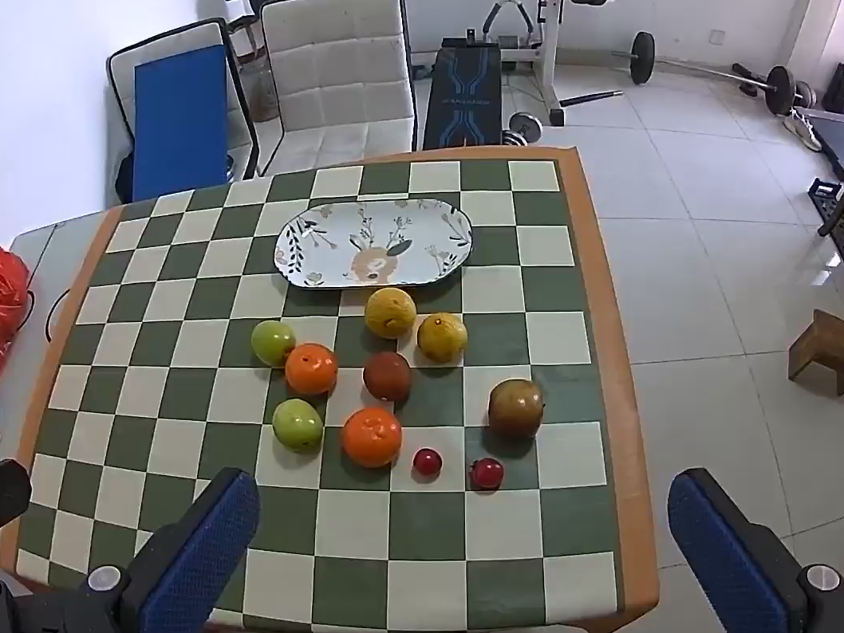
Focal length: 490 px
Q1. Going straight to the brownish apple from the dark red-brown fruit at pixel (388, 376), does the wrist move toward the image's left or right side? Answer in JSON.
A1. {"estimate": "right"}

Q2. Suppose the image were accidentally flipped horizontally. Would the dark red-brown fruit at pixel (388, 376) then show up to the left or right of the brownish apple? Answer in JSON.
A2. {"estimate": "right"}

